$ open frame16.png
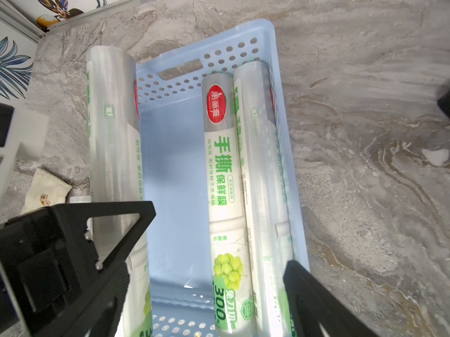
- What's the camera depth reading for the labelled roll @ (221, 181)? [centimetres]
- 23.4 centimetres.
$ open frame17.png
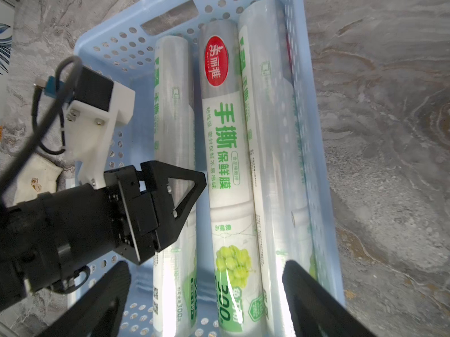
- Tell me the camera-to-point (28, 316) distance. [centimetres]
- 32.3 centimetres.
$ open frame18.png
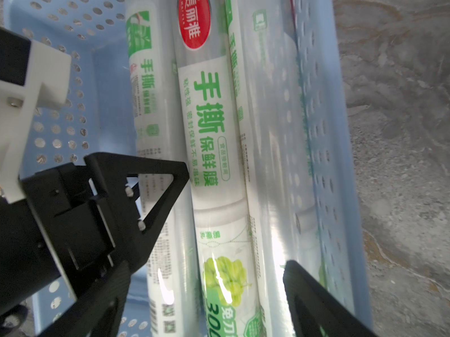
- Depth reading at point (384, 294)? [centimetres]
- 16.2 centimetres.
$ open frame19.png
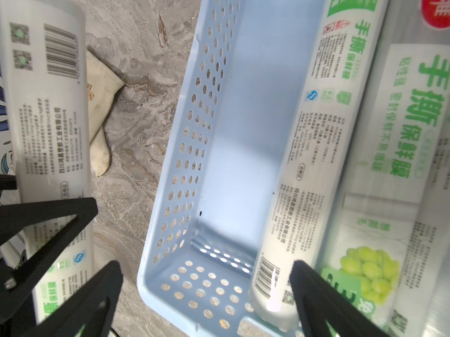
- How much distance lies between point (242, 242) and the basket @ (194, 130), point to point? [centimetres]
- 12.9 centimetres.
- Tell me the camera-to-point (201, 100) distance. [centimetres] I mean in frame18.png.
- 14.5 centimetres.
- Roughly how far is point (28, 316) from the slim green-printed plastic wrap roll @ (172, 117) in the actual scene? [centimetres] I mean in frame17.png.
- 45.2 centimetres.
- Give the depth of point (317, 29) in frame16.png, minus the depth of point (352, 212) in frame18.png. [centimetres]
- 19.5 centimetres.
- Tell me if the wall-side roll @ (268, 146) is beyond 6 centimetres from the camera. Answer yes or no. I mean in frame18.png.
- Yes.
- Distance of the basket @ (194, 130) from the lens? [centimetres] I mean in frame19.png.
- 19.6 centimetres.
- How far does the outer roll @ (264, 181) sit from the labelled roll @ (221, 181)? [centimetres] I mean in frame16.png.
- 5.0 centimetres.
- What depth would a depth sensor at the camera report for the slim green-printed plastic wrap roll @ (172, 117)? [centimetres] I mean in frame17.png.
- 20.0 centimetres.
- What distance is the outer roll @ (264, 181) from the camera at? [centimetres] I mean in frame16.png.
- 22.4 centimetres.
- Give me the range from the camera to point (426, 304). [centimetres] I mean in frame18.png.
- 15.6 centimetres.
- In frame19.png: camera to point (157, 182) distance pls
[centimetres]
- 25.9 centimetres.
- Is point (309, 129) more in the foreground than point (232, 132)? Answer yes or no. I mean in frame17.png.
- Yes.
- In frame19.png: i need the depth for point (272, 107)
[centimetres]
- 22.0 centimetres.
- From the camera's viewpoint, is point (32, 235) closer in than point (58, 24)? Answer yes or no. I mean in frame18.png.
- Yes.
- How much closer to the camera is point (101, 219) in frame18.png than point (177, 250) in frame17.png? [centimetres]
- 8.5 centimetres.
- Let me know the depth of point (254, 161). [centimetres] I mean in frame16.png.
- 23.1 centimetres.
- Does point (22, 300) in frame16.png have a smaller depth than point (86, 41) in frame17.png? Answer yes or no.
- Yes.
